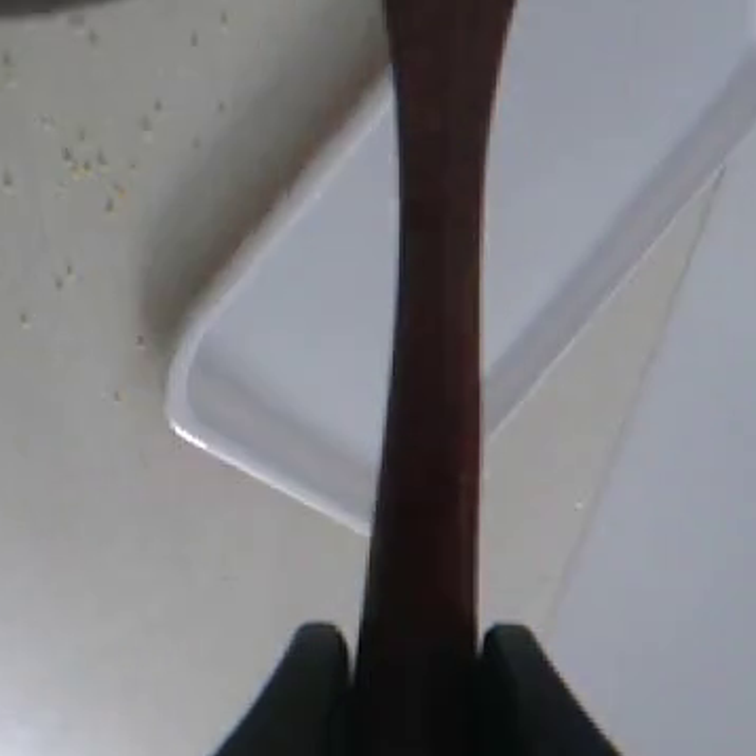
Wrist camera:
the wooden spoon at (448, 9) alignment move from the gripper axis = 0.4 cm right and 7.4 cm up
side shift to align with the tray at (645, 66) = 8.2 cm right
the tray at (645, 66) forward separation from the gripper tips along the gripper's axis = 28.0 cm
end effector to the wooden spoon at (448, 9) axial = 1.1 cm
wrist frame vert delta from the gripper axis to the tray at (645, 66) = 6.1 cm up
